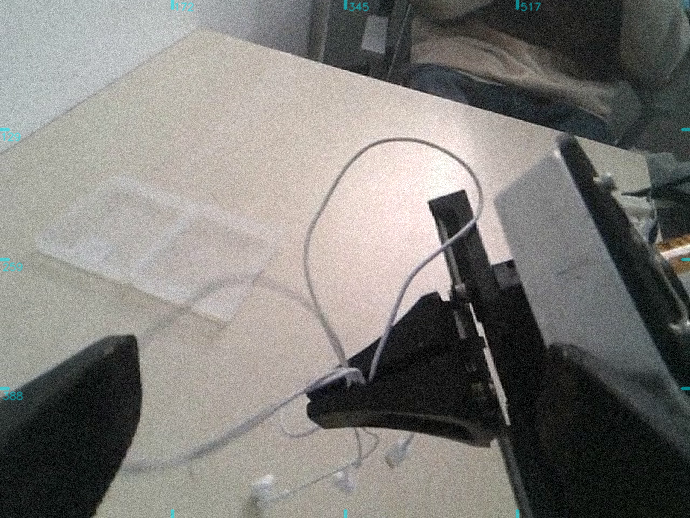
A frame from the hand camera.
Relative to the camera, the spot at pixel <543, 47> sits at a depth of 97.9 cm.
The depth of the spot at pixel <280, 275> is 48.3 cm.
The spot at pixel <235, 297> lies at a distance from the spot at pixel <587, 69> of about 85.6 cm.
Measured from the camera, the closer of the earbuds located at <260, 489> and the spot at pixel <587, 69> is the earbuds located at <260, 489>.
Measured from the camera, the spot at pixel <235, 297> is 45.8 cm away.
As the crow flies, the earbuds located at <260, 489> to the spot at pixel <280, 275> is 18.9 cm.
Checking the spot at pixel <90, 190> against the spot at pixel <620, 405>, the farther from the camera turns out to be the spot at pixel <90, 190>.
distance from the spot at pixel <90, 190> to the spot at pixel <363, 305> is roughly 29.4 cm
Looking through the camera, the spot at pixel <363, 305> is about 47.2 cm away.
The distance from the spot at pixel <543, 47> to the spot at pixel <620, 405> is 101.3 cm.
